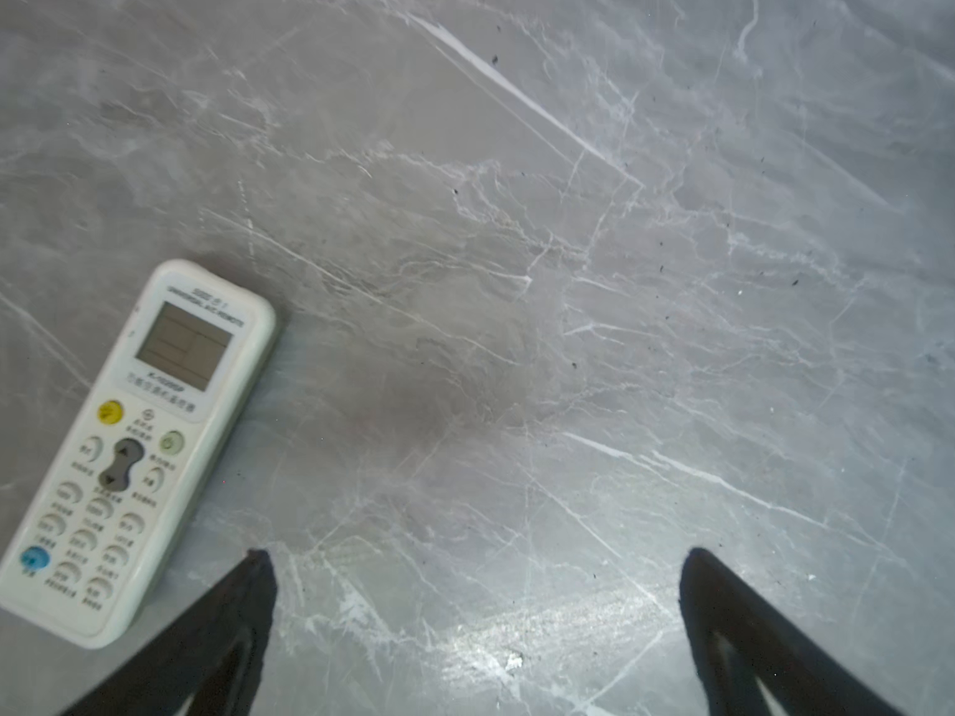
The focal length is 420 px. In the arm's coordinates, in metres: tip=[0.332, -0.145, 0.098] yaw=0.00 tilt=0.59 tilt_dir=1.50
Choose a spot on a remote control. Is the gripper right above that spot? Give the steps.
Remote control: pixel (133, 453)
Where the gripper would land: (465, 487)
Gap right in the picture: about -0.122 m
Gap up in the picture: about 0.018 m
Picture right, in the arm's axes = (cos(yaw), sin(yaw)) = (cos(0.00), sin(0.00)) = (1.000, 0.000)
Picture up, in the arm's axes = (-sin(yaw), cos(yaw)) = (0.000, 1.000)
Move = gap right * picture right + gap up * picture up = -0.122 * (1.000, 0.000) + 0.018 * (0.000, 1.000) = (-0.122, 0.018) m
Target = tip + move = (0.332, -0.145) + (-0.122, 0.018) = (0.210, -0.127) m
Length of the move = sqrt((-0.122)^2 + 0.018^2) = 0.123 m
Lined up (within 0.02 m)? 0.123 >= 0.02, so no
